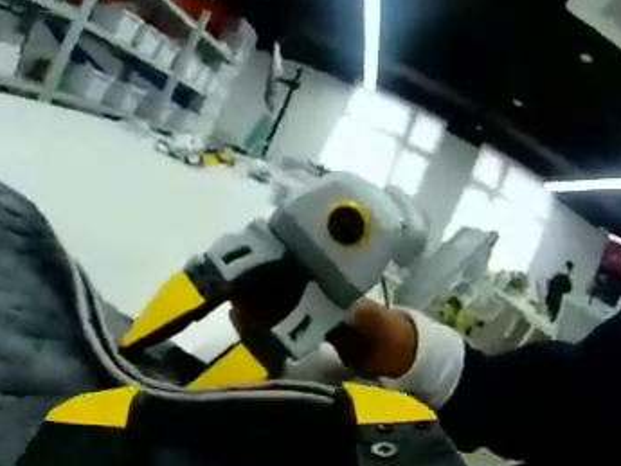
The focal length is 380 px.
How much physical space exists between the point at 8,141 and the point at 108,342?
502mm

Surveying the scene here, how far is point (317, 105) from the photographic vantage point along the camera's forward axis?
18.908 ft

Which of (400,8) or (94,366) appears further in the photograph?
(400,8)

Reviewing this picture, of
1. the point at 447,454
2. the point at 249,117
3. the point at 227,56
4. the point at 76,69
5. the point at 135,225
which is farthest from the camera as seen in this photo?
the point at 249,117

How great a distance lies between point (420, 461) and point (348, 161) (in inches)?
229.39

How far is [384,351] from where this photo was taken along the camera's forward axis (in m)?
0.295

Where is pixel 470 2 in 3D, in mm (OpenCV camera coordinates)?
(1587, -2044, 2824)

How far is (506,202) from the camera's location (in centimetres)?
567.4

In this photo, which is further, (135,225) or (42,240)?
(135,225)

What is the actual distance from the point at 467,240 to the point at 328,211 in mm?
1042

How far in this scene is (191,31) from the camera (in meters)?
3.244

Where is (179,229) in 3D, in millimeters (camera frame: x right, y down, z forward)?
(-176, -5, 490)

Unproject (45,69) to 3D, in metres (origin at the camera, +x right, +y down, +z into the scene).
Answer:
(-2.069, -1.343, 2.313)

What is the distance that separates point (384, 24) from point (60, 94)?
3.475 metres

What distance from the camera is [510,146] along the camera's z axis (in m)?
5.466

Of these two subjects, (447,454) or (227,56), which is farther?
(227,56)

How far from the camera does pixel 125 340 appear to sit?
0.167 m

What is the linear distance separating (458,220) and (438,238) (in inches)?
17.24

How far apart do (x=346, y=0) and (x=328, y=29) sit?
91.2cm

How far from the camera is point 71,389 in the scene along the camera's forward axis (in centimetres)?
13.5

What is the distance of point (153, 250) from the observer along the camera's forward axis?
0.374m

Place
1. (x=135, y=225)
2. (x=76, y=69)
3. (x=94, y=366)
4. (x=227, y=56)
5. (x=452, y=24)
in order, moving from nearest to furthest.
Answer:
(x=94, y=366), (x=135, y=225), (x=76, y=69), (x=452, y=24), (x=227, y=56)

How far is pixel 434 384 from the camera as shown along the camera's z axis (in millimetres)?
312
